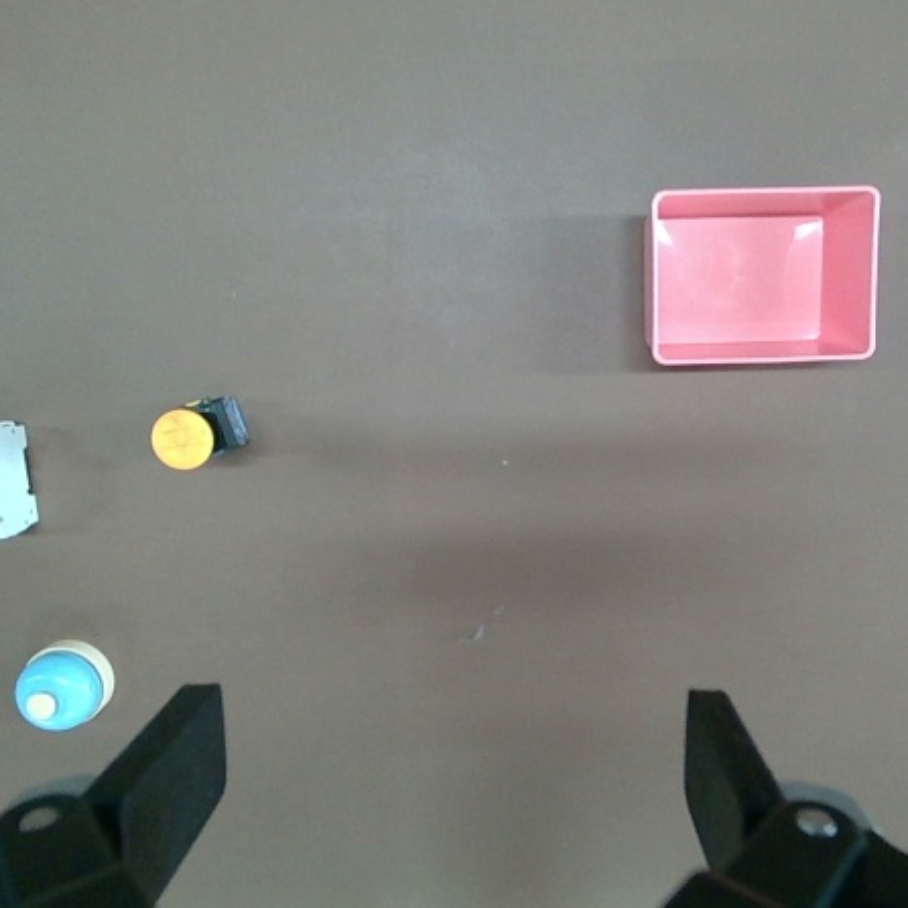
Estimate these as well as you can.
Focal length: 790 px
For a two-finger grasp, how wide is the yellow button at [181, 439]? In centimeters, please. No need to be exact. It measures about 4 cm.
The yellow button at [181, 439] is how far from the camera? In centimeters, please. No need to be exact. Close to 49 cm.
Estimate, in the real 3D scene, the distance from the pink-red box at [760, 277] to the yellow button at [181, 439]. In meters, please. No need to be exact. 0.41 m
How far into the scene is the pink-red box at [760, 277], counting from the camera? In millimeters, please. The depth is 563 mm.
